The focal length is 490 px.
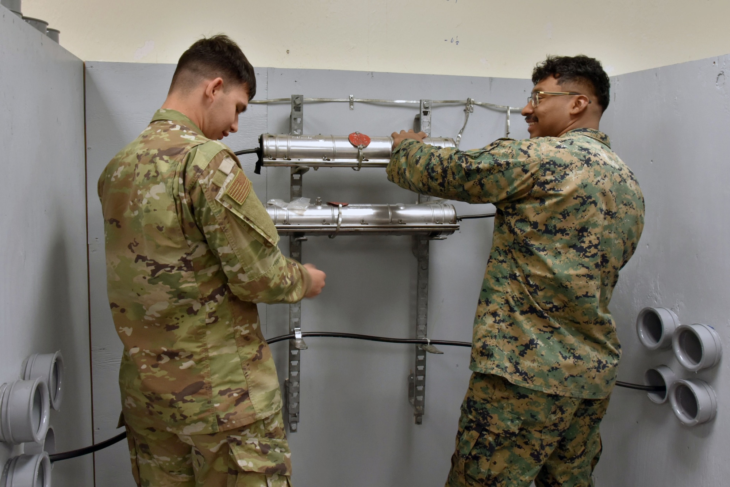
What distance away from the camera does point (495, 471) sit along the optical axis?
1.26 meters

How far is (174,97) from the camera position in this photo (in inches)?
43.8

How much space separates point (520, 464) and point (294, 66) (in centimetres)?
148

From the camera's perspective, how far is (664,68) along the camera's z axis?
152 centimetres

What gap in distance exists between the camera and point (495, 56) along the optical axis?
195 centimetres

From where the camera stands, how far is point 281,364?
1.73m

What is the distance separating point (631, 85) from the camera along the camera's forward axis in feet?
5.42

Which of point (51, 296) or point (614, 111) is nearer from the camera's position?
point (51, 296)

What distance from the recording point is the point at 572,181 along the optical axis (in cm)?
120

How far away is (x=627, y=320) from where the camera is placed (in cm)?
170

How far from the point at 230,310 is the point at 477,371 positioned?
652 millimetres

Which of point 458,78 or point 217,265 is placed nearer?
point 217,265

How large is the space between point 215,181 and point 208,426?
0.52 metres

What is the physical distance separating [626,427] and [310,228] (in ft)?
4.24

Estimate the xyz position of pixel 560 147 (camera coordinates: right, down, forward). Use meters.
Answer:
(0.49, -0.24, 1.22)

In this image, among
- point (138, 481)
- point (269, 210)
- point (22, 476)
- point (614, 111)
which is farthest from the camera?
point (614, 111)

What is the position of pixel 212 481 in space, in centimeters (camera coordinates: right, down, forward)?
(-34, 52, 107)

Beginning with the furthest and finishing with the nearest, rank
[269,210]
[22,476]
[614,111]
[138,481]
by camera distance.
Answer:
[614,111], [269,210], [138,481], [22,476]

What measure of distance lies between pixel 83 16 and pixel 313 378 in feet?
4.88

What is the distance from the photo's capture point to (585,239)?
122 cm

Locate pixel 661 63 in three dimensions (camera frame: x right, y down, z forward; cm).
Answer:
(127, -77, 209)

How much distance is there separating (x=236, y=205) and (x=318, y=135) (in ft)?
1.99

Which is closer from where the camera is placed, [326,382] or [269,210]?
[269,210]
